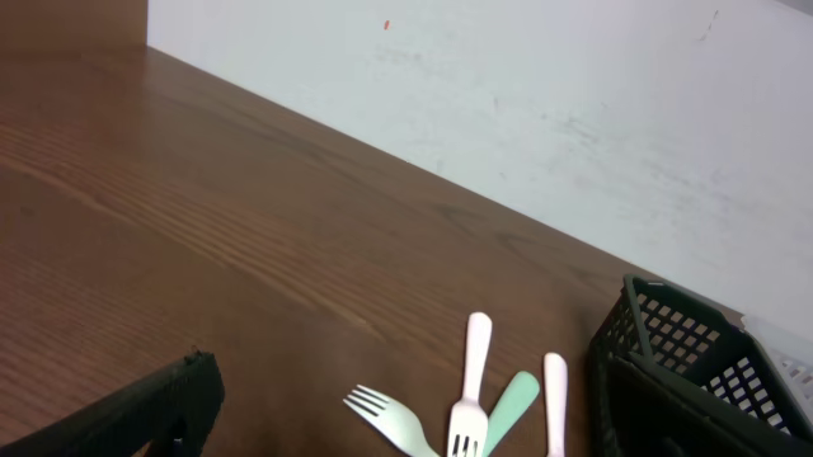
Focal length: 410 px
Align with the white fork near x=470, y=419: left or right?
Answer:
right
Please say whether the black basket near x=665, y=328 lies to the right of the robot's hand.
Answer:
yes
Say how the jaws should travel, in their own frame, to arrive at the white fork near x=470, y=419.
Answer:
0.045 m to the right, 0.185 m down, 0.138 m forward
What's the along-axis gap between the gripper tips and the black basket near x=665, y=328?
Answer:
0.235 m
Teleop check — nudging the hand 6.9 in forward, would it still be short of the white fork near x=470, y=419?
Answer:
no
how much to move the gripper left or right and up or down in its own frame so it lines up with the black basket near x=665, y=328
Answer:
0.240 m to the right, 0.181 m down
